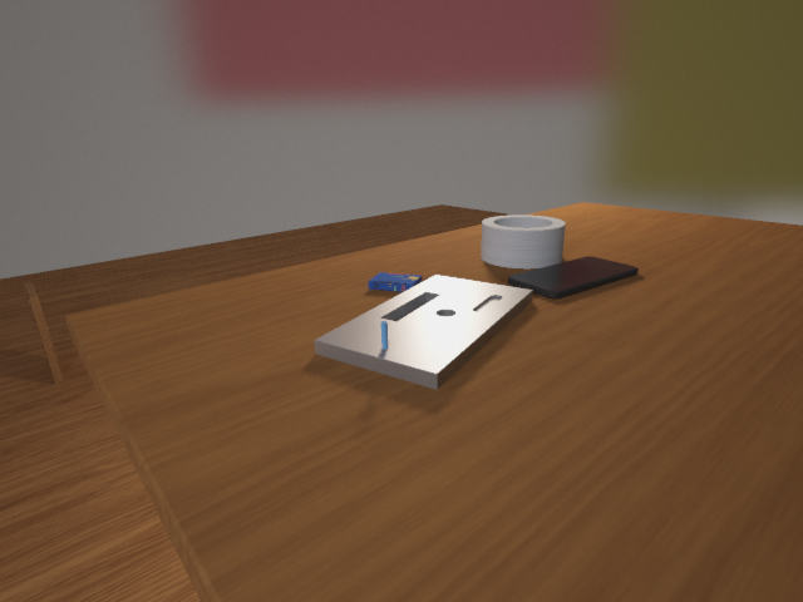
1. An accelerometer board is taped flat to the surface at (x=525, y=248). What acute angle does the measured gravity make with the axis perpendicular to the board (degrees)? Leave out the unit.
90
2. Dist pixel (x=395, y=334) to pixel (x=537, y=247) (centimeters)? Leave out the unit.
27.7
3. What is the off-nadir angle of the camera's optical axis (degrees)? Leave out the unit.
70
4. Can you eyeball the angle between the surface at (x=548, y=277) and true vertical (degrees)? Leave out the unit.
90
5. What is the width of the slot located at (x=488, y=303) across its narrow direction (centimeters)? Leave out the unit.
1.3
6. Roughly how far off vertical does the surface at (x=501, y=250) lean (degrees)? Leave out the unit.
0
